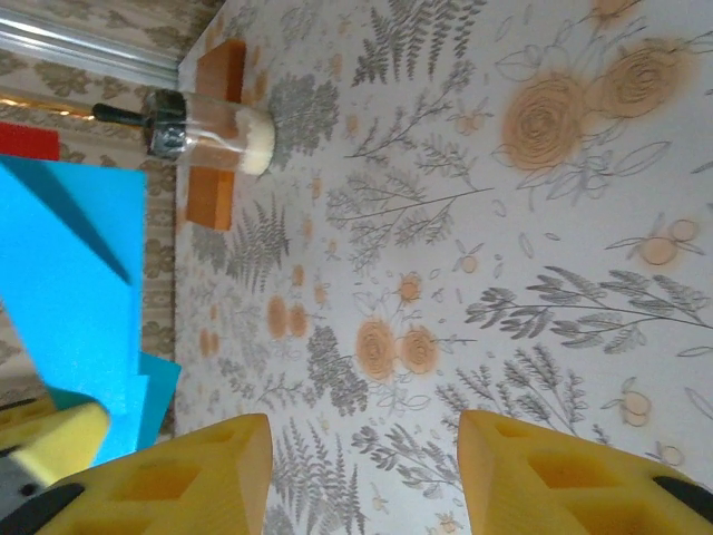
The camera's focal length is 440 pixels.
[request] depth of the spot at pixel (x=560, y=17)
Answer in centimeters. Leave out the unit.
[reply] 19.6
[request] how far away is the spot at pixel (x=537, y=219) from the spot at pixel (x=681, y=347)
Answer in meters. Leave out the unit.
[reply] 0.078
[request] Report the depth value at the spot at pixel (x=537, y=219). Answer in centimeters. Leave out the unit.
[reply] 20.4
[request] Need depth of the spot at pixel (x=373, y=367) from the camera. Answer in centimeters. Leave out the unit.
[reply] 29.9
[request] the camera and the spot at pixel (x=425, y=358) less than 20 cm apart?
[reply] no
